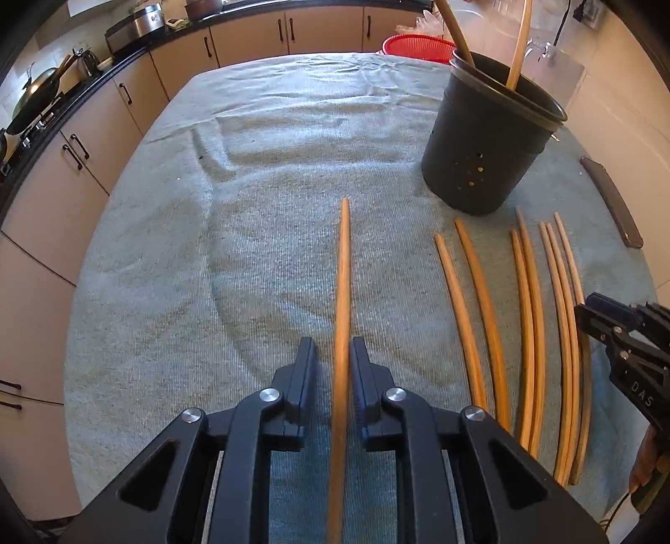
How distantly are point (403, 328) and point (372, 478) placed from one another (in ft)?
0.28

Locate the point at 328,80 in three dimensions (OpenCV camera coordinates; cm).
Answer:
(-0.5, -25.1, 25.6)

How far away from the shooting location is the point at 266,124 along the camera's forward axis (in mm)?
211

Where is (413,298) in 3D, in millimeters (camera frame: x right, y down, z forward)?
(46, 11, 143)

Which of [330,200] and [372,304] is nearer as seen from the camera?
[372,304]

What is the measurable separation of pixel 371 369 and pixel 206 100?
35.9cm

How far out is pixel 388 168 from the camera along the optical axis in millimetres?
184

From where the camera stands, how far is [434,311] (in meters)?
0.14

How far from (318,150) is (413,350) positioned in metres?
0.17

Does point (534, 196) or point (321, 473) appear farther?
point (534, 196)

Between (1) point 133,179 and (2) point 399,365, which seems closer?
(2) point 399,365

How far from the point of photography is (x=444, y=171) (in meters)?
0.15

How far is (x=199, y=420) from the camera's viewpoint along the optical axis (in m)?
0.06

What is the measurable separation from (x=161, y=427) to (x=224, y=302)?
0.290 ft

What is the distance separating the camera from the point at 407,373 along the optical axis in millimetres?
125

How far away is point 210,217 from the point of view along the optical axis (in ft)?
0.54

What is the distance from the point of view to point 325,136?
0.20 metres

